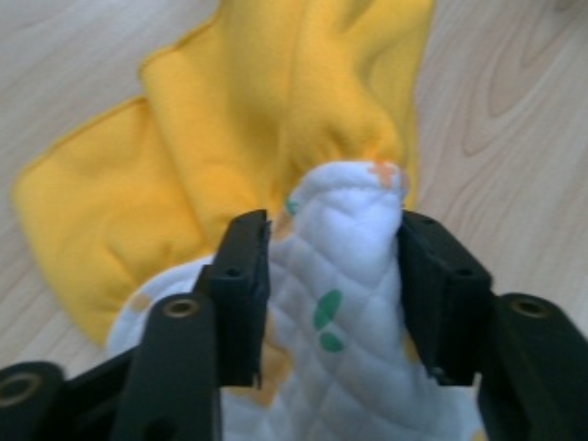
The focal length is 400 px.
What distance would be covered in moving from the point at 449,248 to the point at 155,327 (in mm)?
58

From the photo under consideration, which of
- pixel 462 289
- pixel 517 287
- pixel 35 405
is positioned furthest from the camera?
pixel 517 287

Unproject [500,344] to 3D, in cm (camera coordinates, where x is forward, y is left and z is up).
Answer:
(6.6, -3.4, -2.1)

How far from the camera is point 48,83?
0.195m

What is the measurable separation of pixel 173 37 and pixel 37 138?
84 mm

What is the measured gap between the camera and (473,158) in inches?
7.62

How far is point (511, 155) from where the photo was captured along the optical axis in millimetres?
195

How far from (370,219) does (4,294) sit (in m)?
0.156

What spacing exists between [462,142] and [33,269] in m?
0.203

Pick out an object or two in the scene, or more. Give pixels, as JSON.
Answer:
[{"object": "yellow fleece cloth", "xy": [267, 111]}]

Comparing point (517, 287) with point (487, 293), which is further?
point (517, 287)

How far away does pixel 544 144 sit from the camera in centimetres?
19.8

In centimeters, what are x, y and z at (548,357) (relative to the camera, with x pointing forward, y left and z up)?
(5.8, -3.7, -2.0)

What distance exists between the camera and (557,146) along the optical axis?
198 mm

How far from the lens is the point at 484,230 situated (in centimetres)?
18.1

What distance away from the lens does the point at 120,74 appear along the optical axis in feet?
0.652

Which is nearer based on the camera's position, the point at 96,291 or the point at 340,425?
the point at 340,425

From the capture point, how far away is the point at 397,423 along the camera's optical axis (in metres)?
0.084
